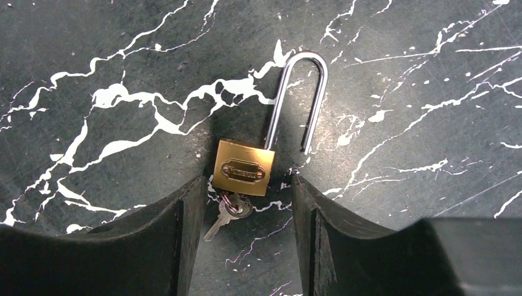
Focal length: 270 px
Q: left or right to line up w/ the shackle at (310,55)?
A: Confirmed: right.
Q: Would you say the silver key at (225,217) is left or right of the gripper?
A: Left, as far as I can tell.
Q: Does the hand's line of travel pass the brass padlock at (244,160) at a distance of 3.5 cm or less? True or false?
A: True.
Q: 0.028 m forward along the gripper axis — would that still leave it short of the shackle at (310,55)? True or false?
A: True.
